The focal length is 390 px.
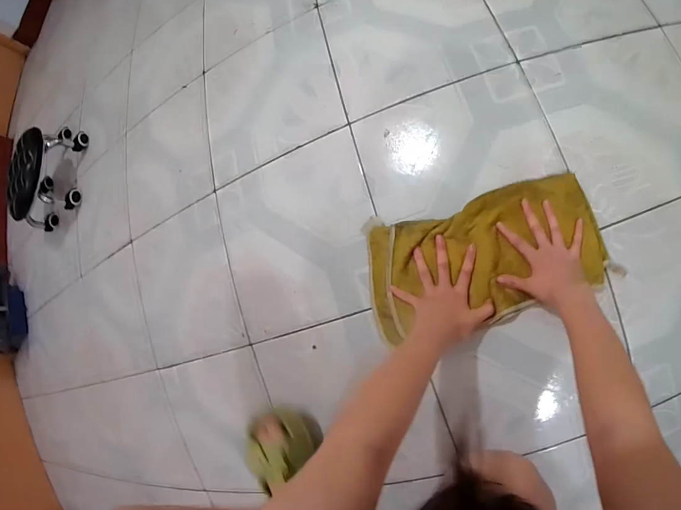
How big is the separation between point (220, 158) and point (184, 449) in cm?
65.4

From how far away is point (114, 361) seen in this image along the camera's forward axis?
0.894 meters

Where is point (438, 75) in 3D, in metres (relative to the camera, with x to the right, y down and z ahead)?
(0.149, -0.293, 0.565)

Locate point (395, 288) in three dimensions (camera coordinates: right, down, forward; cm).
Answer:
(8.1, 5.1, 56.8)

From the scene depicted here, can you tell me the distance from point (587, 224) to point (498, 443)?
35.7 cm

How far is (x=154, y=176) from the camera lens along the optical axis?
32.14 inches

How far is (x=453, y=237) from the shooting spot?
1.748ft

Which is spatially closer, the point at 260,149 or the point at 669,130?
the point at 669,130

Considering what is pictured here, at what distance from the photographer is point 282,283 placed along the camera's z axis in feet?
2.167

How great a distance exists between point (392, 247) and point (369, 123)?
0.694 ft

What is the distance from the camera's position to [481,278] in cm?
51.7

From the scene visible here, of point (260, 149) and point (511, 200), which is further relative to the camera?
point (260, 149)

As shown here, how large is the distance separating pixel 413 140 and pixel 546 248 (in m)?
0.264

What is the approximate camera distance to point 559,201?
47.8 cm

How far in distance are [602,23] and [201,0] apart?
0.957m

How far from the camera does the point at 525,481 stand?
261 mm

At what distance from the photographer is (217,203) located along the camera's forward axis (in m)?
0.729

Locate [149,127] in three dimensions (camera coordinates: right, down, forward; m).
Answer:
(-0.493, -0.301, 0.840)

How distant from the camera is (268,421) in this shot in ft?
1.901

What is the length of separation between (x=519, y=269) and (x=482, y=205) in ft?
0.344
